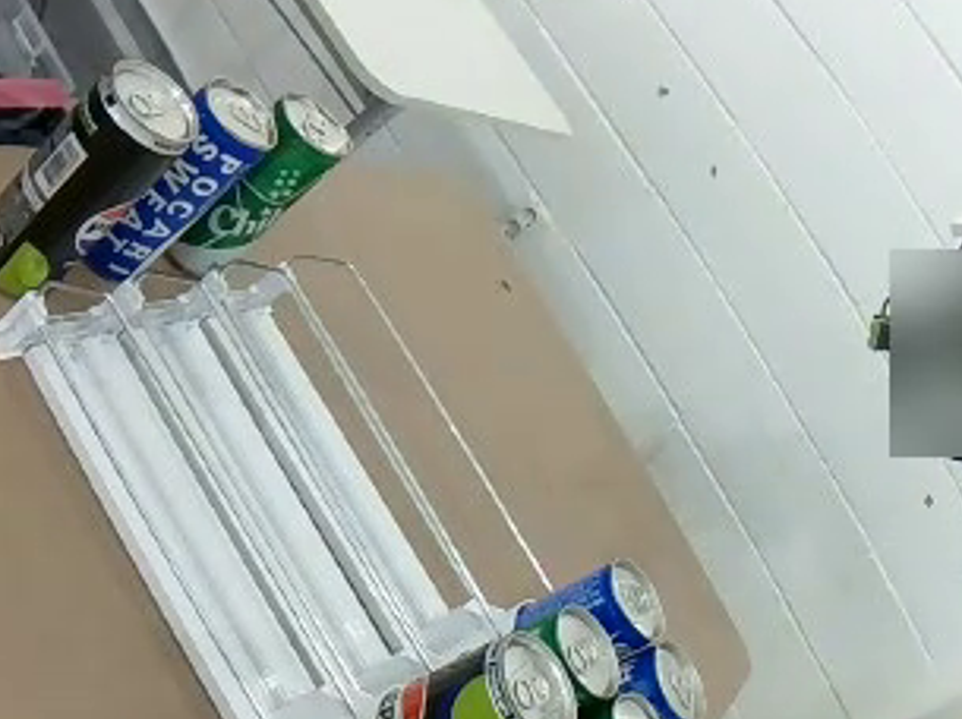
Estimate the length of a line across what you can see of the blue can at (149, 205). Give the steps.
Real size ≈ 13.3 cm
Endpoints: (88, 268), (257, 98)
Size in pixels = √((257 − 88)² + (268 − 98)²) = 240 px
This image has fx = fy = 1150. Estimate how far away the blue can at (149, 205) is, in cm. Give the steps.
Distance from the camera = focal length × real size / size in pixels = 1150 × 13.3 / 240 = 63.7 cm
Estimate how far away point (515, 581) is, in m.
0.830
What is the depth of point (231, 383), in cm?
68.7
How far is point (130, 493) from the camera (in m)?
0.579
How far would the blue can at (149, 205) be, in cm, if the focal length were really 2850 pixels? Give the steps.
Distance from the camera = focal length × real size / size in pixels = 2850 × 13.3 / 240 = 157.9 cm
